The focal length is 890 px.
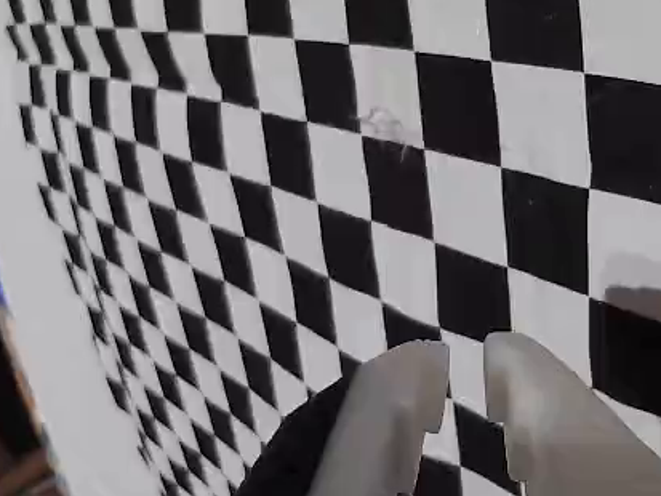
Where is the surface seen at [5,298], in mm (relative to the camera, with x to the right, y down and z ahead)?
(-239, 39, 597)

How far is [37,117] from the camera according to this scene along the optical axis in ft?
1.247

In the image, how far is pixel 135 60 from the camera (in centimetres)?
27.0

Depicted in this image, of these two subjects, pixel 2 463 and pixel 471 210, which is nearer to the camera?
pixel 471 210

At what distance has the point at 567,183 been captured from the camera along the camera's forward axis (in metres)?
0.147

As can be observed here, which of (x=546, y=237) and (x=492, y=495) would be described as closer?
(x=546, y=237)

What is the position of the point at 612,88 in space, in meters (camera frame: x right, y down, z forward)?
(0.044, -0.025, 0.132)

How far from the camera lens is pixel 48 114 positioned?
14.34 inches

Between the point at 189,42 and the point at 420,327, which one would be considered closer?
the point at 420,327

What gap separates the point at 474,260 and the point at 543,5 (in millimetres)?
57

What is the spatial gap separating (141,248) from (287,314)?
0.095m

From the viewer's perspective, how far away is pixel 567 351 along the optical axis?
16.2 cm

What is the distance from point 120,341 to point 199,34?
195 mm

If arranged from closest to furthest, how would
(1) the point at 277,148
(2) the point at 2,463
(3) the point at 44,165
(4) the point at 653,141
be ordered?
(4) the point at 653,141
(1) the point at 277,148
(3) the point at 44,165
(2) the point at 2,463

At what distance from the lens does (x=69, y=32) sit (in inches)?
12.31

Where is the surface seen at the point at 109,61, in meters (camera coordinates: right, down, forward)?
(-0.077, -0.063, 0.288)

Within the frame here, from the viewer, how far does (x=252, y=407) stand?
0.293 meters

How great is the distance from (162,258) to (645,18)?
21.8 cm

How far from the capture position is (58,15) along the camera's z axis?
0.317 metres

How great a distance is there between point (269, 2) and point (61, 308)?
12.45 inches

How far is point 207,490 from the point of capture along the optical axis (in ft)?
1.231

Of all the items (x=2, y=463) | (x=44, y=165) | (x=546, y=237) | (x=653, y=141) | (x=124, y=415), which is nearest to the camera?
(x=653, y=141)

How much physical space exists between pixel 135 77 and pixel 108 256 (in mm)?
104
